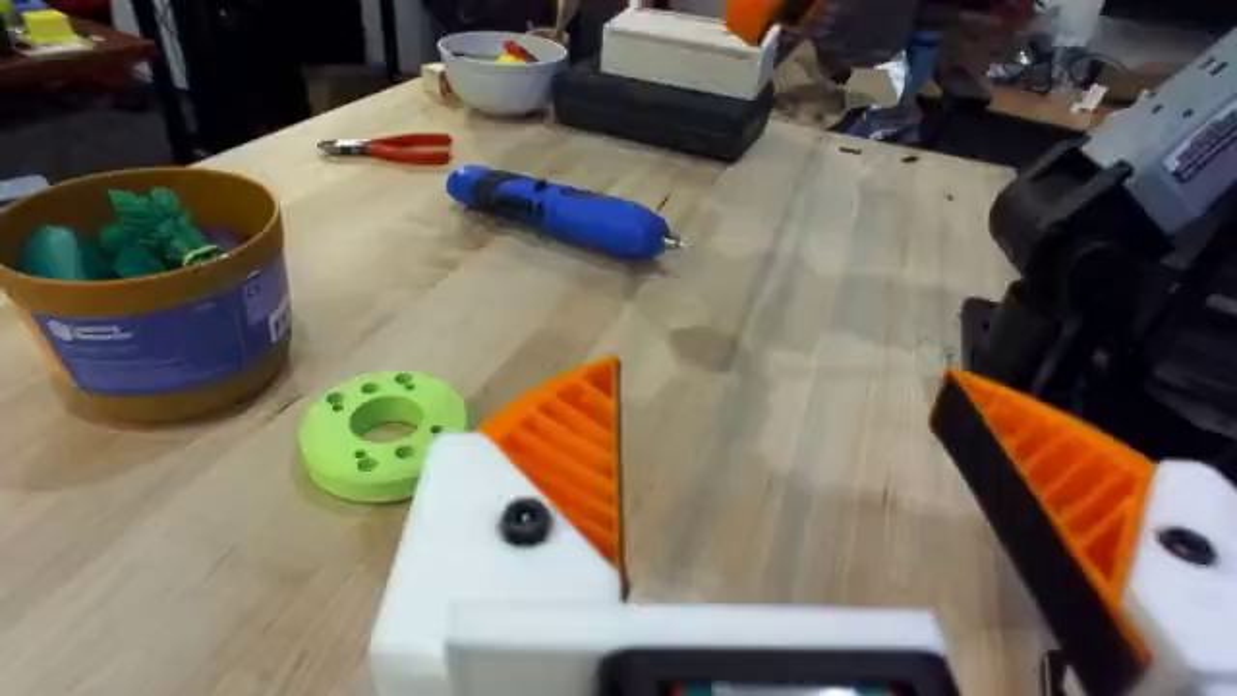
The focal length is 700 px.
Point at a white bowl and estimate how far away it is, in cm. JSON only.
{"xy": [499, 87], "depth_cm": 80.3}
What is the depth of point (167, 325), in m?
0.35
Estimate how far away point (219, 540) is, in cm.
33.3
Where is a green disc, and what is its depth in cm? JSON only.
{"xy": [362, 464], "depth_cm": 35.8}
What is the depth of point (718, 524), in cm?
36.8
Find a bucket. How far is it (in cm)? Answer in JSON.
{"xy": [165, 345], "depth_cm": 35.3}
